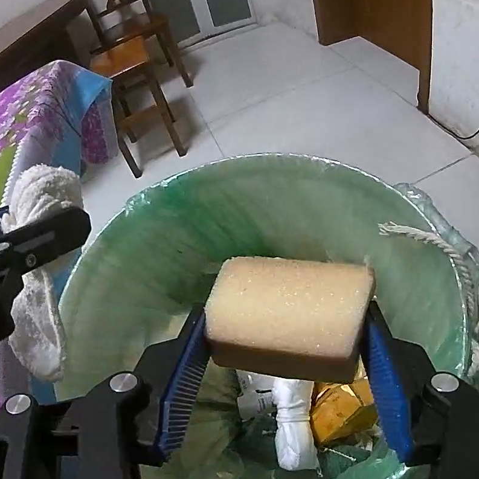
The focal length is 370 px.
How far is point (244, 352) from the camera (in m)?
0.103
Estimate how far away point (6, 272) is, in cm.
10.5
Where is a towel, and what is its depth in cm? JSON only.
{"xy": [43, 189], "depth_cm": 14.0}
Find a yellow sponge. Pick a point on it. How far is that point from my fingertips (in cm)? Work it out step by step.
Where the fingertips would meet: pixel (288, 318), depth ≈ 12.9 cm
Yellow sponge: pixel (281, 318), depth ≈ 10.4 cm
Forward = object depth − fingertip depth = 10.4 − 12.9 = -2.5 cm
Right of the fingertips ≈ -0.2 cm
Down from the fingertips ≈ -0.7 cm
Straight-line distance = √(forward² + right² + down²) = √((-2.5)² + (-0.2)² + (-0.7)²) = 2.6 cm
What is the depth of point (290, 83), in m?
1.703
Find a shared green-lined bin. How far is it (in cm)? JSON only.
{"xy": [157, 258], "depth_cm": 27.5}
